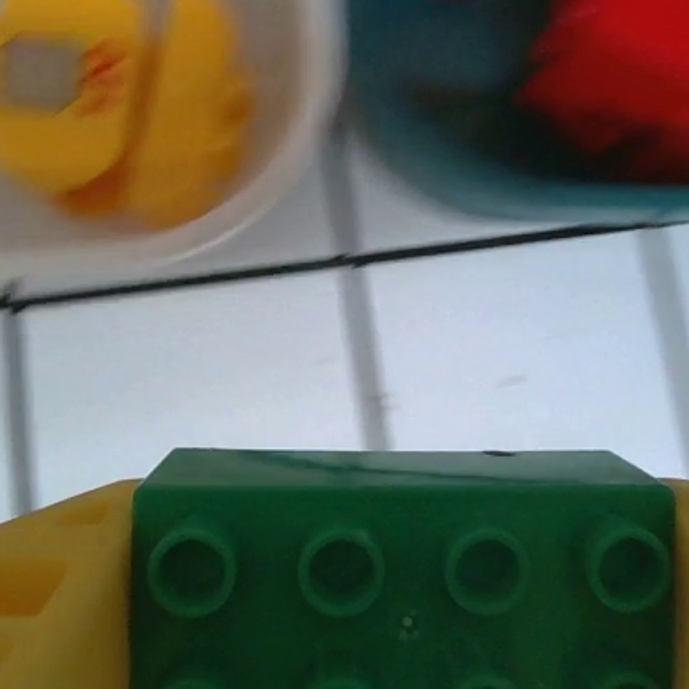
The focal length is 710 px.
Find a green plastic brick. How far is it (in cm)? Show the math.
Location: (292, 569)
Edge pixels: (134, 570), (672, 570)
Size in pixels = 672 - 134 = 538 px
Real size ≈ 4.8 cm
Depth = focal length × real size / size in pixels = 710 × 4.8 / 538 = 6.3 cm
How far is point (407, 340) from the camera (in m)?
0.21
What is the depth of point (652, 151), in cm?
21.1
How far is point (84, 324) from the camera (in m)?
0.20
